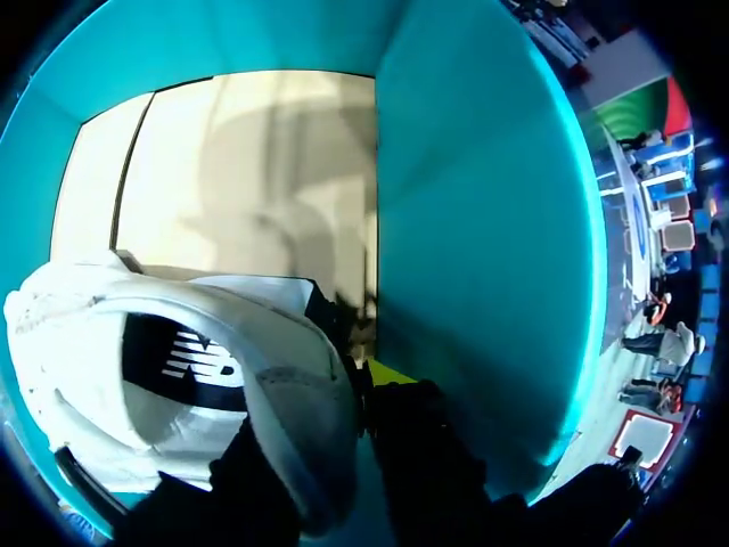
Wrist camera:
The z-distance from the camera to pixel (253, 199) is 5.6in.
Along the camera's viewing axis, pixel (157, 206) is 5.0in out.
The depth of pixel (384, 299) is 5.7in.
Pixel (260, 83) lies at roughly 5.5in from the camera.
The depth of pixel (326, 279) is 5.9in.
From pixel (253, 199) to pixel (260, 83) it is 4.2in.
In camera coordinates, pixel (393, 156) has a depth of 5.1in.
